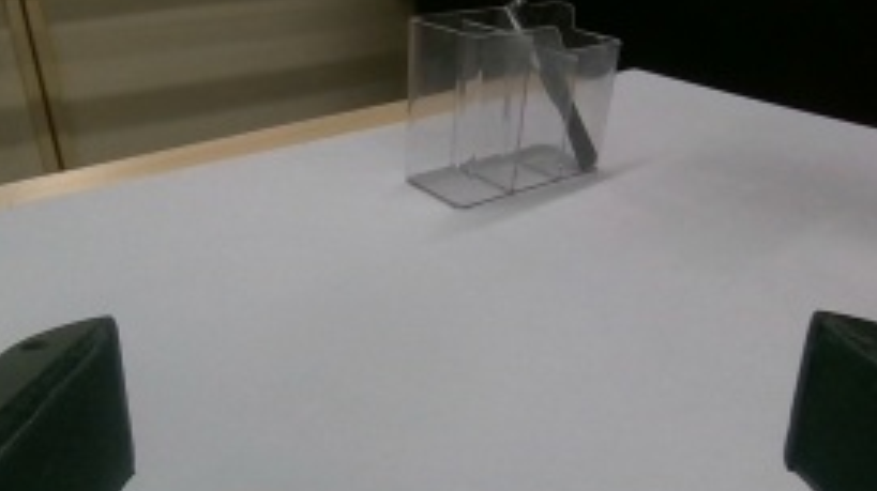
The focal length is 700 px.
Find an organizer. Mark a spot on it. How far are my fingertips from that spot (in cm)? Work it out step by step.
Where the fingertips would meet: pixel (449, 342), depth ≈ 11.4 cm
Organizer: pixel (509, 72), depth ≈ 38.5 cm
Ahead = object depth - fingertip depth = 38.5 - 11.4 = 27.1 cm
Right of the fingertips ≈ 5.6 cm
Down from the fingertips ≈ -13.1 cm
Distance = √(ahead² + right² + down²) = √(27.1² + 5.6² + (-13.1)²) = 30.6 cm
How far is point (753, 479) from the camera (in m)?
0.236
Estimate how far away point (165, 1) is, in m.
1.477
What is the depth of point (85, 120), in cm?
147.9
